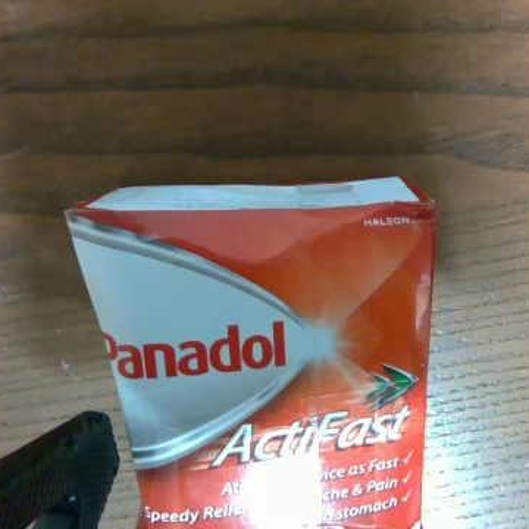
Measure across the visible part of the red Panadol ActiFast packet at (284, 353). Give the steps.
Real size ≈ 6.2 cm
Endpoints: (108, 353), (426, 353)
Size in pixels = 426 - 108 = 318 px
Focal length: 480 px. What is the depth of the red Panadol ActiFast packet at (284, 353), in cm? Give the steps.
Depth = focal length × real size / size in pixels = 480 × 6.2 / 318 = 9.4 cm
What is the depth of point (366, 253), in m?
0.091
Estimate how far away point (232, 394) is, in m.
0.091
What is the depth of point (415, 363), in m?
0.097
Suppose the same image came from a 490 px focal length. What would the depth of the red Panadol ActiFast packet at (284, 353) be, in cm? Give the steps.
Depth = focal length × real size / size in pixels = 490 × 6.2 / 318 = 9.6 cm
